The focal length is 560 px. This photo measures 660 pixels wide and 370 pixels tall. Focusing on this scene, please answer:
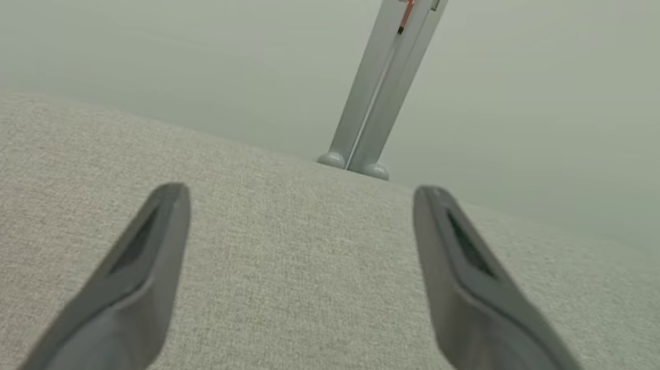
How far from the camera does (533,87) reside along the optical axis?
76.4cm

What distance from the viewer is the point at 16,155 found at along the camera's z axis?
343 mm

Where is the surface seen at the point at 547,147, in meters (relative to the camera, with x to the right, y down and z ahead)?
(0.302, -0.053, 0.810)

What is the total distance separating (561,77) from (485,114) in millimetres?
106

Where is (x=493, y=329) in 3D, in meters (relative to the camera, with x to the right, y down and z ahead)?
(0.022, 0.019, 0.077)

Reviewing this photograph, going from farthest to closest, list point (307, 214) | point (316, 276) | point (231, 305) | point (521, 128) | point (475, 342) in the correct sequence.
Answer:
1. point (521, 128)
2. point (307, 214)
3. point (316, 276)
4. point (231, 305)
5. point (475, 342)

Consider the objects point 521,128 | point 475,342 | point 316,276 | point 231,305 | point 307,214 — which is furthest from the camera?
point 521,128

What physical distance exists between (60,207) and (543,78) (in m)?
0.643

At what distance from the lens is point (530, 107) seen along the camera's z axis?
77.9 cm

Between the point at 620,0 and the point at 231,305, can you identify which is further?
the point at 620,0

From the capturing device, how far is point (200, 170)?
395 mm

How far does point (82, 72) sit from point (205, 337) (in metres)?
0.576

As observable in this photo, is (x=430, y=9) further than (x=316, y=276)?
Yes

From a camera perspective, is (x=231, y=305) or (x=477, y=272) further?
(x=231, y=305)

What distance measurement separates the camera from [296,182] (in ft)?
1.420

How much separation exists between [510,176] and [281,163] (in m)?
0.481

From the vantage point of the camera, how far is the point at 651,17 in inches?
28.51

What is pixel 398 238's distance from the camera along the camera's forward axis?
0.401 m

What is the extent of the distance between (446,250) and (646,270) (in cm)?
49.7

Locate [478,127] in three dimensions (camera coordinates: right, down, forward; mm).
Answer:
(203, -81, 791)

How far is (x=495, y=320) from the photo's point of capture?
3.07 inches

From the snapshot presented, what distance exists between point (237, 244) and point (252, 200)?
5.7 centimetres

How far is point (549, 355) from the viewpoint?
2.88 inches
